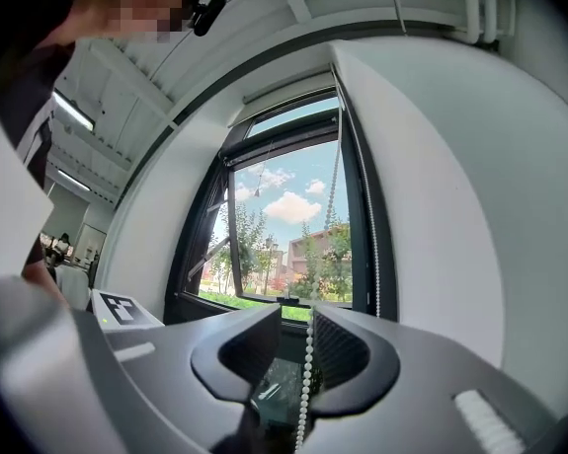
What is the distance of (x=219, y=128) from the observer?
0.81m

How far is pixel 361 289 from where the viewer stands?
0.27 metres

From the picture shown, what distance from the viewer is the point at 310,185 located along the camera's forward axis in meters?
0.64

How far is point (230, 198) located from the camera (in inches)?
32.88

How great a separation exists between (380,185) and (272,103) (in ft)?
2.85

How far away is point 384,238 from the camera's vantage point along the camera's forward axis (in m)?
0.25

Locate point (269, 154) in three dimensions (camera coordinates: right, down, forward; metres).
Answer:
(-0.080, -0.371, 0.725)

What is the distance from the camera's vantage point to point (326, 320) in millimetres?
76

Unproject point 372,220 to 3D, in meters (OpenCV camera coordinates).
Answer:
(0.185, -0.015, 0.278)

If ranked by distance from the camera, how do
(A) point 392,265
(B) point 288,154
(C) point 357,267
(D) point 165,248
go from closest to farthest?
(A) point 392,265 < (C) point 357,267 < (D) point 165,248 < (B) point 288,154

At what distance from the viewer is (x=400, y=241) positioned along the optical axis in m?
0.23

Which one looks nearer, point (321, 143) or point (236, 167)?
point (321, 143)

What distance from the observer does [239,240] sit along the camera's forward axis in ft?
2.60

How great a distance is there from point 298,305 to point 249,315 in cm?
61.5

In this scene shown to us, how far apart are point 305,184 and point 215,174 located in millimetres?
486

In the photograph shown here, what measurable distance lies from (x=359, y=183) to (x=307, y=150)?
0.41m

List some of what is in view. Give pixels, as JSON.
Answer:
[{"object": "chain", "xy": [306, 379]}]

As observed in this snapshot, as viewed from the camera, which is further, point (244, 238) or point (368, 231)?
point (244, 238)
